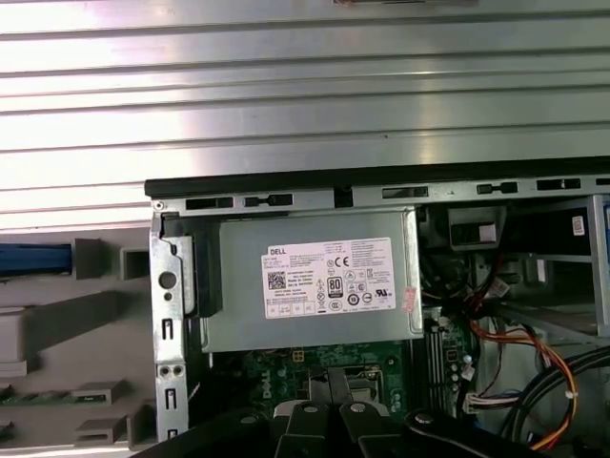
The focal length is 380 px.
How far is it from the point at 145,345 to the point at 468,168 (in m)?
0.328

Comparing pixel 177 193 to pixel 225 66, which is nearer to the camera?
pixel 177 193

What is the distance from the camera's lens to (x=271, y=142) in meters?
0.384

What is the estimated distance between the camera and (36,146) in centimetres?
37.9

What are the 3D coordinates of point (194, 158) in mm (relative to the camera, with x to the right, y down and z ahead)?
(-112, -76, 381)

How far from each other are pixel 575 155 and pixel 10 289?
588mm

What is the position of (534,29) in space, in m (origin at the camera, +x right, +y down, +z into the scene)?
(0.241, -0.216, 0.393)

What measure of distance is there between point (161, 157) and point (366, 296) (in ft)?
0.874

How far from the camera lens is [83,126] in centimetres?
38.0

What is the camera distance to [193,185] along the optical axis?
21.0cm

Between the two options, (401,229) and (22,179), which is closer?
(401,229)

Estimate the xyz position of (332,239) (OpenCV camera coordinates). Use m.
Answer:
(0.016, 0.004, 0.223)

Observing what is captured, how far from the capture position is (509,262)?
1.213 ft

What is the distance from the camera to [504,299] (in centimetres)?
35.7

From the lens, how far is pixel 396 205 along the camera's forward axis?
0.220 m

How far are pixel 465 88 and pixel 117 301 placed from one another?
41.4 centimetres

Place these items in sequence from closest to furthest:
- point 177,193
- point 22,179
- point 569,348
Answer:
point 177,193
point 569,348
point 22,179

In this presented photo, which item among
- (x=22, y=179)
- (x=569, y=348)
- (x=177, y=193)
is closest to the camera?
(x=177, y=193)

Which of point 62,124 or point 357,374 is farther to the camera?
point 62,124

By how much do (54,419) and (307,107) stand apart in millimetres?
395

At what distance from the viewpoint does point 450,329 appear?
362mm

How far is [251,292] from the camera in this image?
0.723 ft
